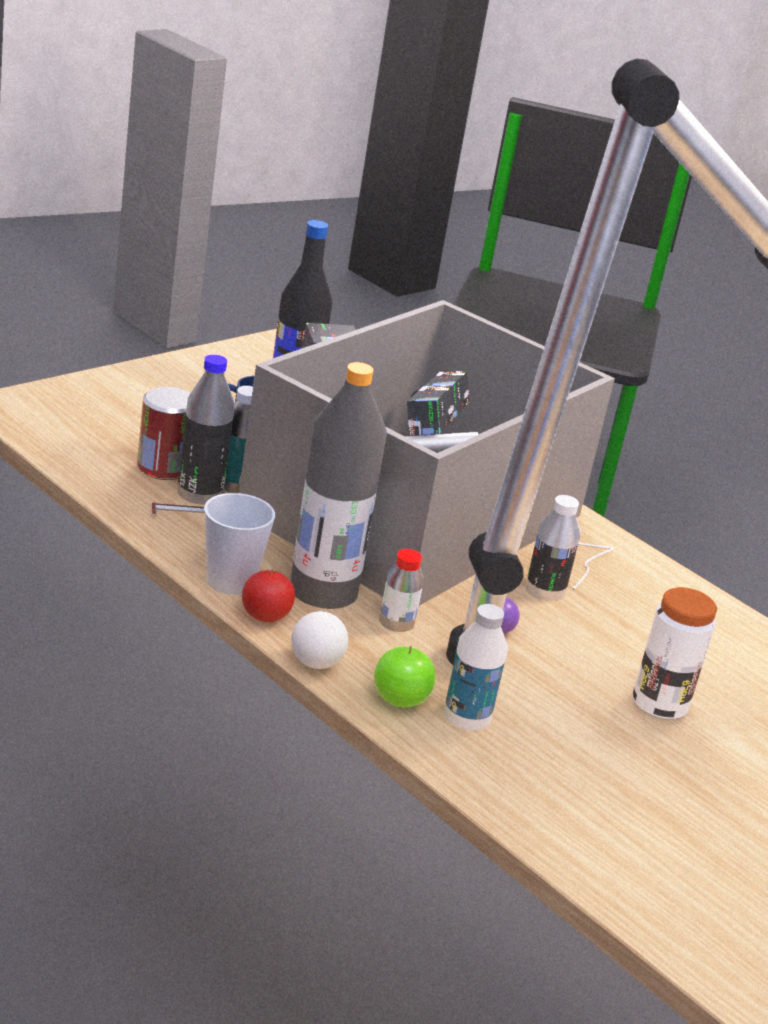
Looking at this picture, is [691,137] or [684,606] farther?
[684,606]

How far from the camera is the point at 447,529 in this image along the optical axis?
204.1 centimetres

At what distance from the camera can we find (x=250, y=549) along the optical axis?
198.7 cm

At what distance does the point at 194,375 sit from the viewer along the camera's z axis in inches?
99.98

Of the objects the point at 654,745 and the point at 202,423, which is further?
the point at 202,423

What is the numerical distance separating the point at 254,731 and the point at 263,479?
0.841 m

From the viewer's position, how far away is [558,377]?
1.777 meters

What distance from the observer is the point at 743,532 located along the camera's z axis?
379.4 centimetres

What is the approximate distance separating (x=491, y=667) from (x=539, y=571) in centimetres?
32.0

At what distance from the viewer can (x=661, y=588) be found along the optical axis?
220.2cm

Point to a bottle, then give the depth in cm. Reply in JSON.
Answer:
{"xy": [206, 434], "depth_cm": 215.0}

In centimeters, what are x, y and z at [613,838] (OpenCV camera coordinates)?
(24.4, 34.7, 173.6)

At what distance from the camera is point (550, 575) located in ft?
6.922

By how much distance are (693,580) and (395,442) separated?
0.513 meters

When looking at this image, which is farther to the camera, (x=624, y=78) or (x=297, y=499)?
(x=297, y=499)

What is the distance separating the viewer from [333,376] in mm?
2225

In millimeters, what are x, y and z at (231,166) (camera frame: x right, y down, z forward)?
(-474, -1074, 5078)

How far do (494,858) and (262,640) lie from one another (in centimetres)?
41.0
